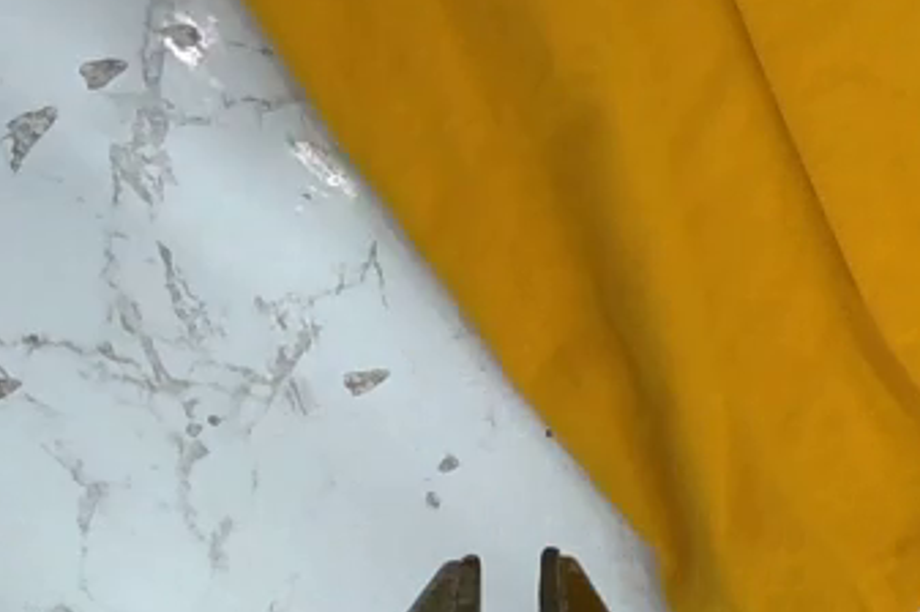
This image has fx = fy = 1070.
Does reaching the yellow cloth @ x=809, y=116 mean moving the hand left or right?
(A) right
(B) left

A

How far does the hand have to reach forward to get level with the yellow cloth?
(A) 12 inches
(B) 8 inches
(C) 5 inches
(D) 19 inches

C

